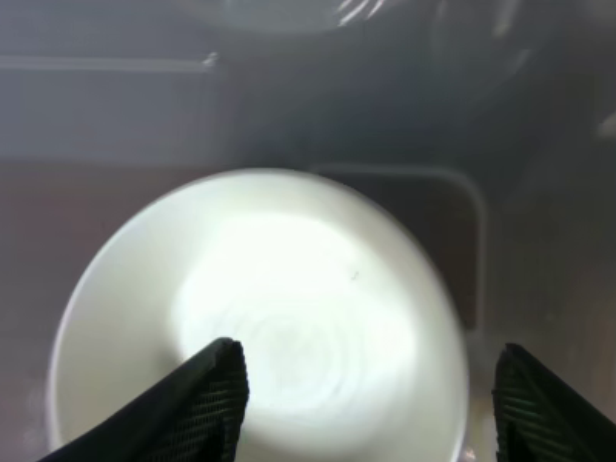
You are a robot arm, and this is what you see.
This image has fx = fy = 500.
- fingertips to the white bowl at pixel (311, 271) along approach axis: 4 inches.
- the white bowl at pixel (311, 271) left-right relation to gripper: Left.
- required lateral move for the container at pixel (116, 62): Left.
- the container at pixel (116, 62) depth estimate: 9 inches.
